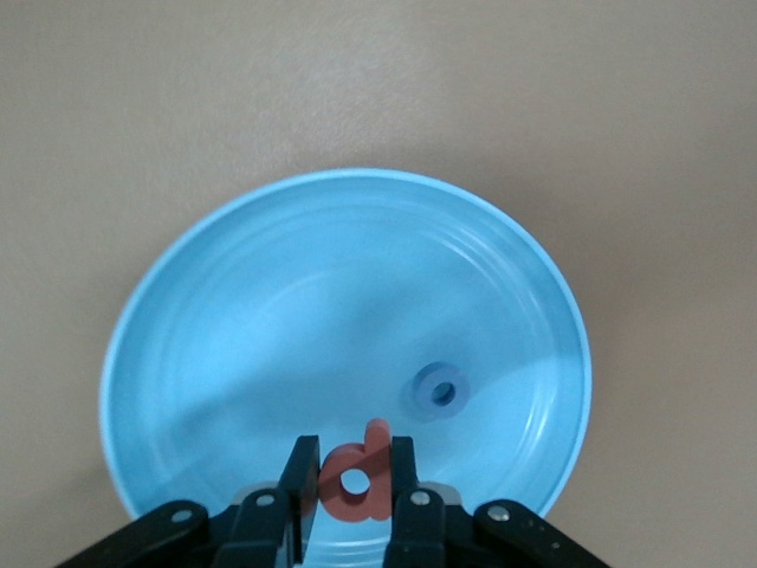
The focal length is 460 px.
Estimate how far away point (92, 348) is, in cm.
19.0
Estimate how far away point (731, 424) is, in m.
0.246
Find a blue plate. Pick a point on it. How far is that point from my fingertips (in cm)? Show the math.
Where the fingertips would meet: pixel (353, 462), depth: about 16.4 cm
Blue plate: pixel (179, 307), depth: about 17.9 cm
Forward = object depth - fingertip depth = 17.9 - 16.4 = 1.5 cm
Right of the fingertips: about -6.9 cm
Down from the fingertips: about -5.5 cm
Straight-line distance = sqrt(forward^2 + right^2 + down^2) = sqrt(1.5^2 + (-6.9)^2 + (-5.5)^2) = 9.0 cm
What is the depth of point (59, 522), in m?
0.204
